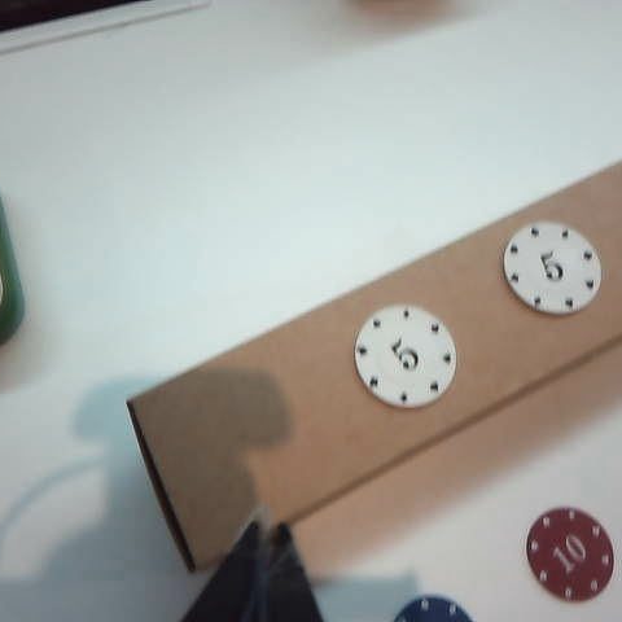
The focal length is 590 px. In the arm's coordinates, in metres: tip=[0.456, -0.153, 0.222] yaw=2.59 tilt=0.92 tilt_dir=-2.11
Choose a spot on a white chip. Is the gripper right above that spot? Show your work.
White chip: at (404, 349)
Where the gripper would land: (301, 565)
Gap right in the picture ≈ 0.038 m
Gap up in the picture ≈ 0.075 m
Picture right, in the arm's axes = (cos(yaw), sin(yaw)) = (cos(2.59), sin(2.59)) = (-0.852, 0.524)
Picture up, in the arm's axes = (-sin(yaw), cos(yaw)) = (-0.524, -0.852)
Move = gap right · picture right + gap up · picture up = 0.038 · (-0.852, 0.524) + 0.075 · (-0.524, -0.852) = (-0.072, -0.044) m
New position = tip + move = (0.456, -0.153) + (-0.072, -0.044) = (0.384, -0.197) m
Length of the move = √((-0.072)² + (-0.044)²) = 0.084 m
Lined up (within 0.02 m)? 0.084 ≥ 0.02, so no
